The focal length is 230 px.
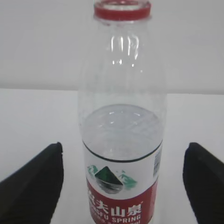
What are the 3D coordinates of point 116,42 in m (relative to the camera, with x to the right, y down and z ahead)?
(0.009, -0.123, 0.399)

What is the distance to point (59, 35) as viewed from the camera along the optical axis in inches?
15.82

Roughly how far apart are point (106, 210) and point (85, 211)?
0.246 ft

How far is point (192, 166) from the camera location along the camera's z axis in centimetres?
10.4

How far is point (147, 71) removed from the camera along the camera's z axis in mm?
425

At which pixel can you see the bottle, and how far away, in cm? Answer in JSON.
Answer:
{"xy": [122, 139], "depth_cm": 14.5}

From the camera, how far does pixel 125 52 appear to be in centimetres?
40.8

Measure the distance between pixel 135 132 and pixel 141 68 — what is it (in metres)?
0.298

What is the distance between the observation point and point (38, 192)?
0.090 metres

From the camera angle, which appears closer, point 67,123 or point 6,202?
point 6,202

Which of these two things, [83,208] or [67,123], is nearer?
[83,208]

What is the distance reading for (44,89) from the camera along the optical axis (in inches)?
18.00

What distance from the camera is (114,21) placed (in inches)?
4.52

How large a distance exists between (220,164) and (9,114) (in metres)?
0.372

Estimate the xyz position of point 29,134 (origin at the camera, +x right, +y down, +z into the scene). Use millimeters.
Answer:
(-123, 33, 351)

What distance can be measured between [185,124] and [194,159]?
0.270 meters

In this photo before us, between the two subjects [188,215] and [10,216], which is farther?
[188,215]

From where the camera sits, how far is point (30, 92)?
451 mm
